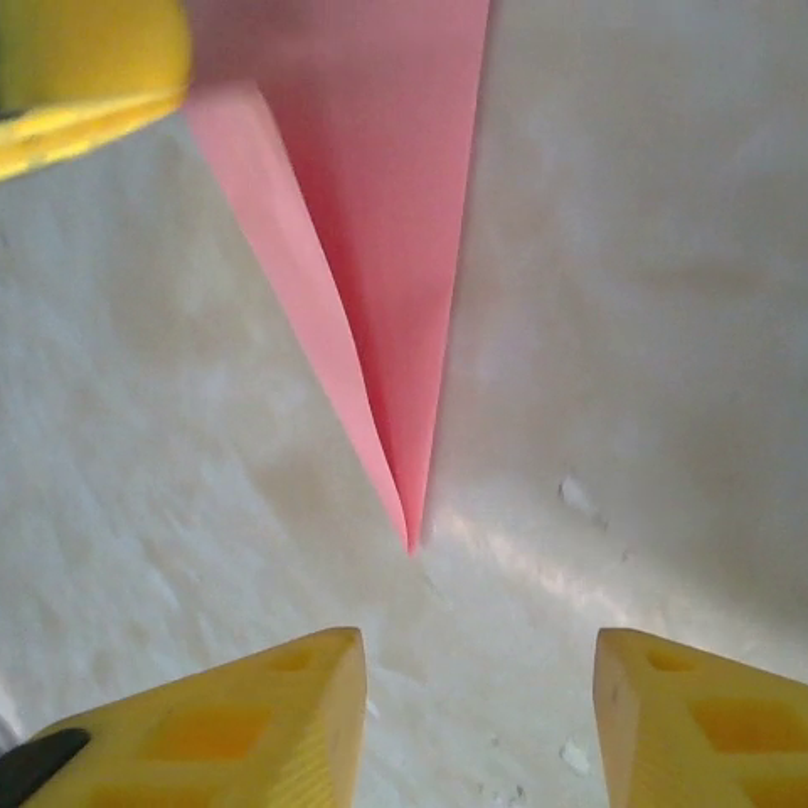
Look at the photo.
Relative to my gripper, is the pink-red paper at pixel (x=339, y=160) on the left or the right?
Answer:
Should be left.
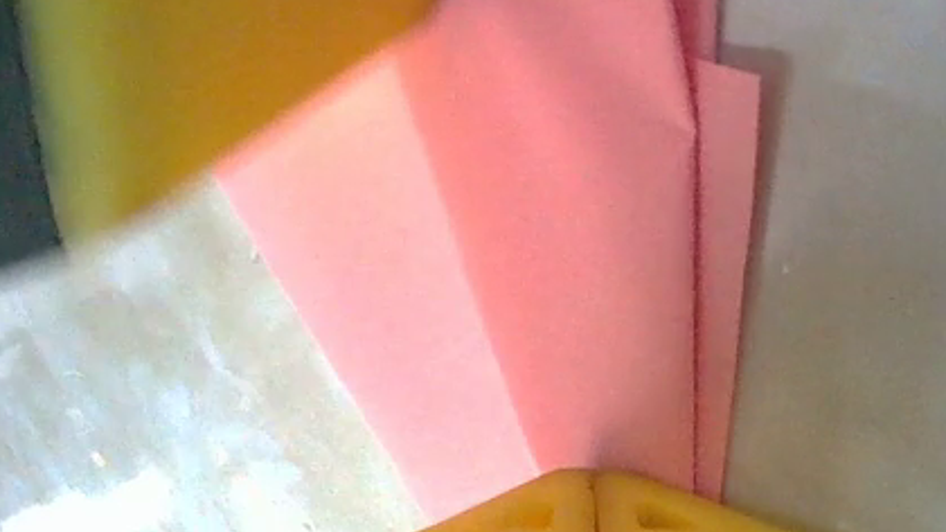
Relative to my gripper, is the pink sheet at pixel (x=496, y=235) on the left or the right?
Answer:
Should be left.
